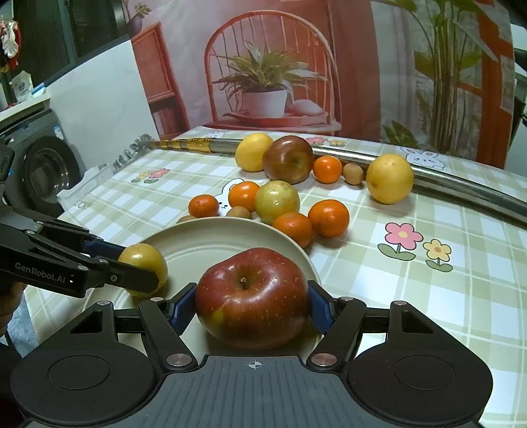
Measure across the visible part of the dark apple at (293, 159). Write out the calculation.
Real size ≈ 6.3 cm
Opposite edges: (264, 153), (313, 164)
Size in the image = √((313 − 264)² + (164 − 153)²) = 50 px
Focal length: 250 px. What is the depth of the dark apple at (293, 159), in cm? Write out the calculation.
Distance from the camera = focal length × real size ÷ size in the image = 250 × 6.3 ÷ 50 = 31.5 cm
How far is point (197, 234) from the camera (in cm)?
24.4
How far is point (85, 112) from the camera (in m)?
1.121
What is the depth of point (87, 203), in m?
0.417
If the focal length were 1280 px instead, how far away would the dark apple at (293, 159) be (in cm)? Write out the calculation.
Distance from the camera = focal length × real size ÷ size in the image = 1280 × 6.3 ÷ 50 = 161.3 cm
